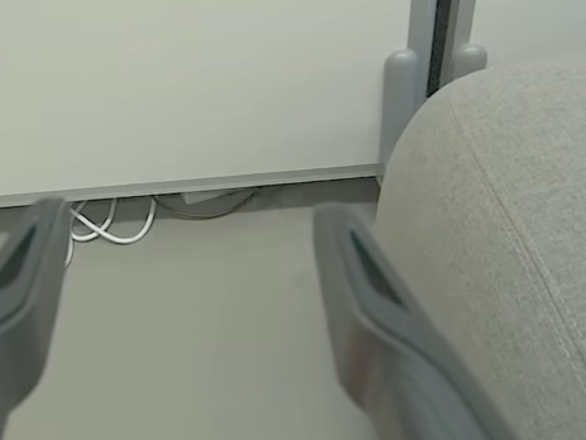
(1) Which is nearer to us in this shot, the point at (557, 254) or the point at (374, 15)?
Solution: The point at (557, 254)
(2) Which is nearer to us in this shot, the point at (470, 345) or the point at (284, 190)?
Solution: The point at (470, 345)
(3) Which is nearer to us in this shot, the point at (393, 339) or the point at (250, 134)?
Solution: The point at (393, 339)
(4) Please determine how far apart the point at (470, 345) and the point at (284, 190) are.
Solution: 63.3 cm
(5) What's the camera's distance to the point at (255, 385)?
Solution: 68.4 cm
